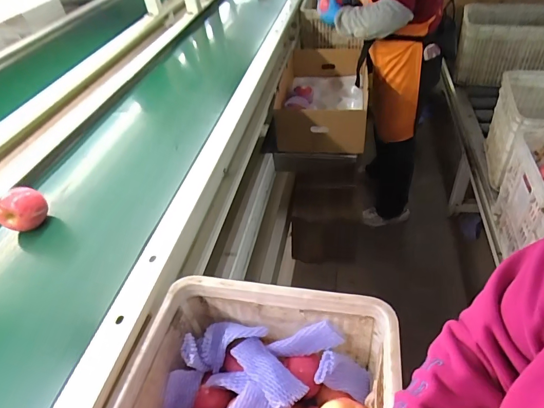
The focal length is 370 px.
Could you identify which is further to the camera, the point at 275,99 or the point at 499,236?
the point at 275,99

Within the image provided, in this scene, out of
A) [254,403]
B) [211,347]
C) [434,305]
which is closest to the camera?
[254,403]

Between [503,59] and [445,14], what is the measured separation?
0.458 metres

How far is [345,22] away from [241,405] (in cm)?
114.3

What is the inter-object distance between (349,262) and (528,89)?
0.949 metres

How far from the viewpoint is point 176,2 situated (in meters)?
1.929

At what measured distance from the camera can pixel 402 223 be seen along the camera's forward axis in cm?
167.9

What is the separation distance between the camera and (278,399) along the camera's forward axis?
539mm

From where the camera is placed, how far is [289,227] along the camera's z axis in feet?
5.038

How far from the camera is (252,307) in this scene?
60.3cm

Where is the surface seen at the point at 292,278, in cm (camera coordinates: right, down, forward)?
(9.0, 32.3, 161.2)

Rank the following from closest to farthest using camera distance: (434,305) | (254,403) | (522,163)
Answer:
(254,403) < (522,163) < (434,305)

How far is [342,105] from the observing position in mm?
1348

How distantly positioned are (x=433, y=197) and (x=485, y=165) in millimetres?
344

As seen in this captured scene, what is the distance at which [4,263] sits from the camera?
0.766 m

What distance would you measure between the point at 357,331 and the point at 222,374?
0.737ft

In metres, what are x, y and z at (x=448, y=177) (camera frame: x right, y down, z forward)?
(0.858, -0.128, 1.745)

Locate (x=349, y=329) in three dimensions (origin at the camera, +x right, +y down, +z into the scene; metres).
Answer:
(0.123, 0.198, 0.580)

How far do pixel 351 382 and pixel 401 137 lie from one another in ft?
3.480

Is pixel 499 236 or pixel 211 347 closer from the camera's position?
pixel 211 347

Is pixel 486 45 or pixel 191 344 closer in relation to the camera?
pixel 191 344

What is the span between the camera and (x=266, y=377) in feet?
1.858

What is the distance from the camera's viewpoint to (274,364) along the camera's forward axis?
1.913 feet
